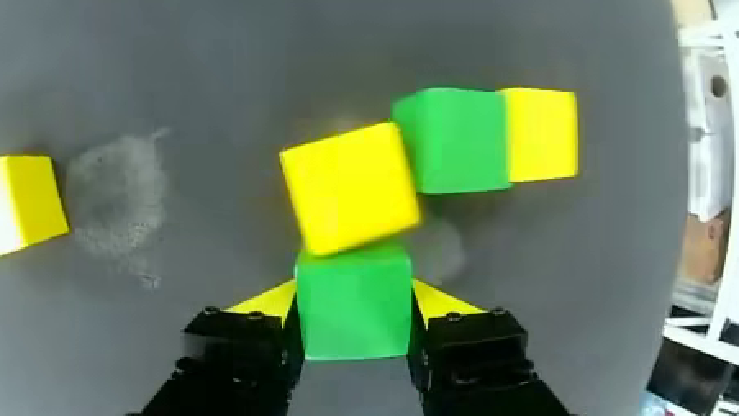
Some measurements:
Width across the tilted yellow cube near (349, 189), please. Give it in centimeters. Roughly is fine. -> ~3 cm.
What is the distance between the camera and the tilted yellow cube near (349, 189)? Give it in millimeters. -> ~88 mm.
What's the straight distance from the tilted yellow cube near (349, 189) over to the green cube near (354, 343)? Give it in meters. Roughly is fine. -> ~0.04 m.
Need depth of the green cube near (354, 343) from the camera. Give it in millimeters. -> ~86 mm.
